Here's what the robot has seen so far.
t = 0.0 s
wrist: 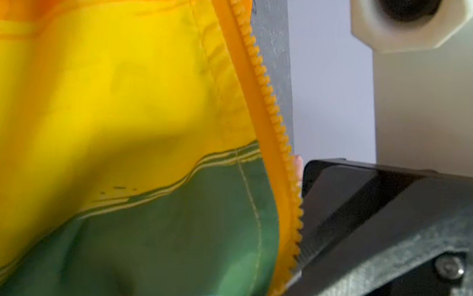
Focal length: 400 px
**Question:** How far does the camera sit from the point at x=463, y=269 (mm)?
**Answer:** Measured from the camera, the point at x=463, y=269 is 105 millimeters away.

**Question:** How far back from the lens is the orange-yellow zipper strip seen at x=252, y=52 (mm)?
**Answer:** Looking through the camera, the orange-yellow zipper strip seen at x=252, y=52 is about 118 millimeters away.

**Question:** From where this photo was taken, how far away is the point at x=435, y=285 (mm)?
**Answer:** From the viewpoint of this photo, the point at x=435, y=285 is 107 millimeters away.

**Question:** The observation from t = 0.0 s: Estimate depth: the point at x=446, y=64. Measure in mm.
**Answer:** Along the camera's viewing axis, the point at x=446, y=64 is 129 millimeters out.

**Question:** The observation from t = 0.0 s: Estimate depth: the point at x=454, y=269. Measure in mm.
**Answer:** The camera is separated from the point at x=454, y=269 by 106 millimeters.

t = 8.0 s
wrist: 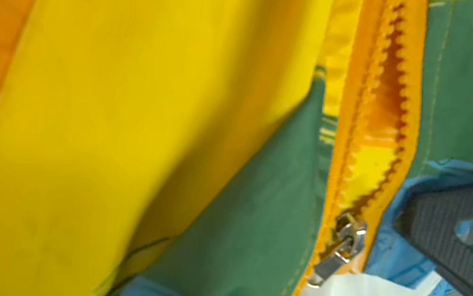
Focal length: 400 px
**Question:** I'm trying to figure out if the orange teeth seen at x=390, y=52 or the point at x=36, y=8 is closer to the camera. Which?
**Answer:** The orange teeth seen at x=390, y=52 and the point at x=36, y=8 differ in depth, and the closer of them is the point at x=36, y=8.

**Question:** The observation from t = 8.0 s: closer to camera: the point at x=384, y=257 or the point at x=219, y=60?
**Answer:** Comparing the point at x=384, y=257 with the point at x=219, y=60, the nearer to the camera is the point at x=219, y=60.

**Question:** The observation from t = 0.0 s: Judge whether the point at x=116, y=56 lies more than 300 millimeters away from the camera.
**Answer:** no

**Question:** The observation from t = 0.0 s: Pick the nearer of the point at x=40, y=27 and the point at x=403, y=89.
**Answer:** Depth-wise, of the point at x=40, y=27 and the point at x=403, y=89, the nearer is the point at x=40, y=27.

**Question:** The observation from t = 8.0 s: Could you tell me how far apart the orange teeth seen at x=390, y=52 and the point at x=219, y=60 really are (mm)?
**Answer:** The Euclidean distance from the orange teeth seen at x=390, y=52 to the point at x=219, y=60 measures 56 millimeters.

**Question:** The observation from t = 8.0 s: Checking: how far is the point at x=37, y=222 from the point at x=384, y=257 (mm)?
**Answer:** The point at x=37, y=222 and the point at x=384, y=257 are 117 millimeters apart.

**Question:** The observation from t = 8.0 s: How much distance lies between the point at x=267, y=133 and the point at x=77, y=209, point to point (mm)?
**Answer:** The distance separating the point at x=267, y=133 and the point at x=77, y=209 is roughly 44 millimeters.

